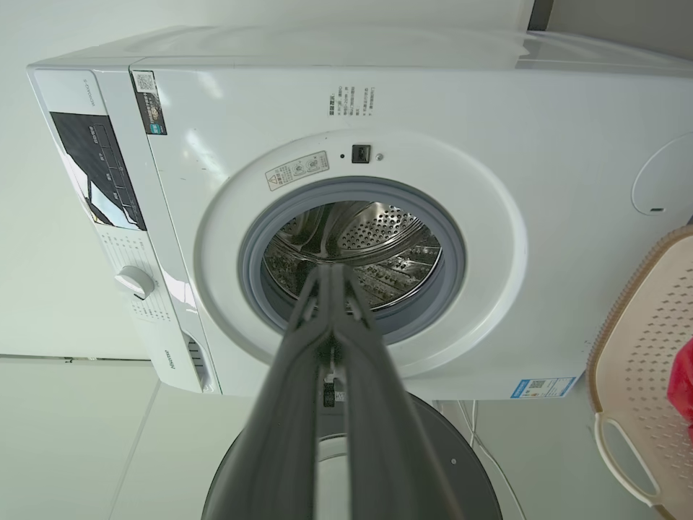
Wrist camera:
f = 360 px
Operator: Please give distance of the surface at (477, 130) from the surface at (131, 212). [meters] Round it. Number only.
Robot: 0.44
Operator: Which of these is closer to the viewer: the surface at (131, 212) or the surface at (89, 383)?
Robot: surface at (131, 212)
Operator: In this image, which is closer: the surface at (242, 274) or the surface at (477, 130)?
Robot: surface at (477, 130)
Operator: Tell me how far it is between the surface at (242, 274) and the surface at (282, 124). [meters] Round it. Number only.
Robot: 0.24
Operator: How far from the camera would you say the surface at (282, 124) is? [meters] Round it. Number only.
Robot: 0.38
